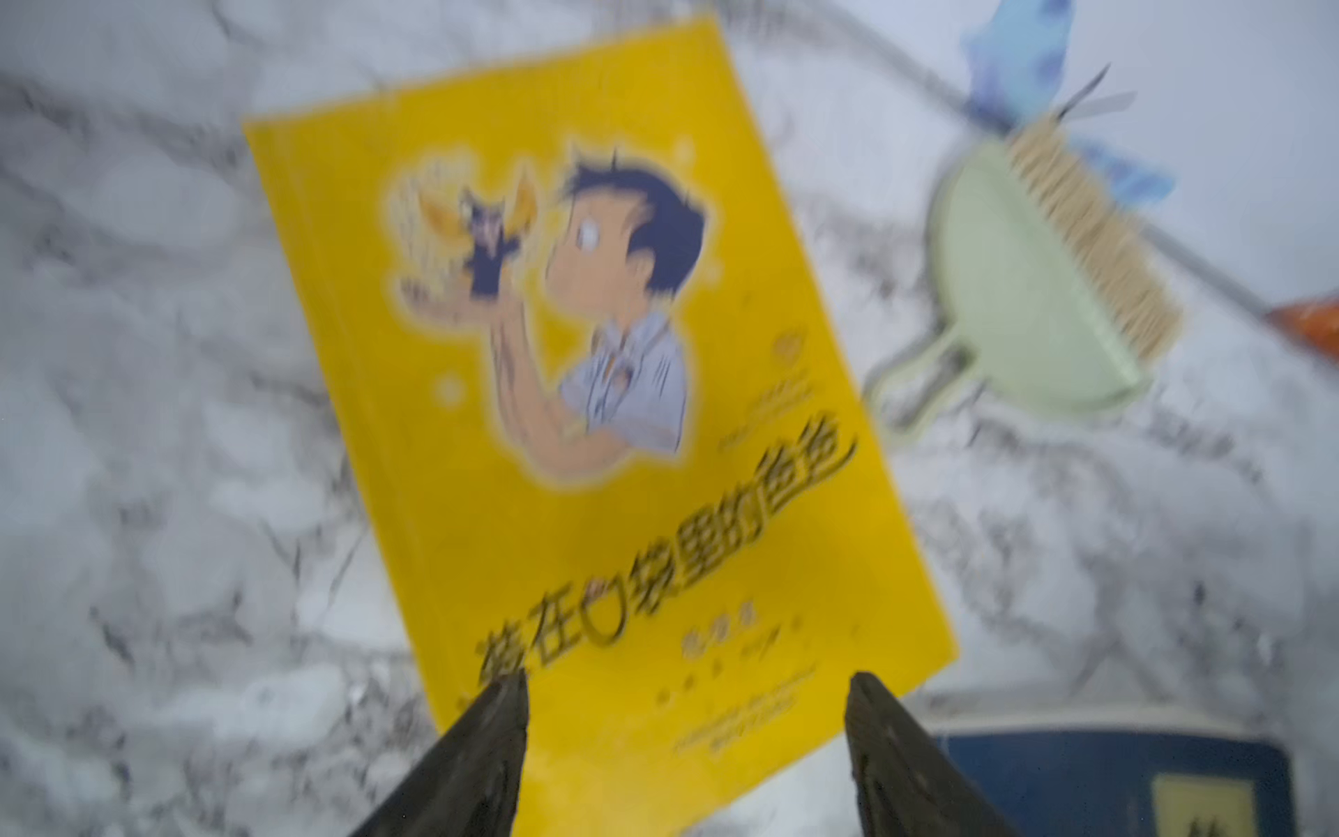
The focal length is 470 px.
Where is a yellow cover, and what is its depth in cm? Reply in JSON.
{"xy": [639, 521], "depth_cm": 13.9}
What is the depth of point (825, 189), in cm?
18.1
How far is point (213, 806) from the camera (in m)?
0.12
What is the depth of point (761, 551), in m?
0.15
